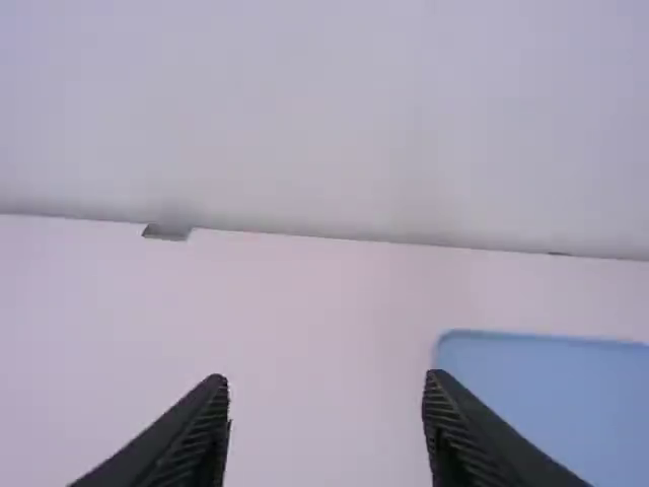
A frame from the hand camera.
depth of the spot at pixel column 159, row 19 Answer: 42.6 centimetres
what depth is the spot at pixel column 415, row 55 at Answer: 43.4 centimetres
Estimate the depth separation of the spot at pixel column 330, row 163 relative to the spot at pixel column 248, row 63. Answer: 7.5 centimetres
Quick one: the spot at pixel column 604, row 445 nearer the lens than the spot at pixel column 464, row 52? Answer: yes
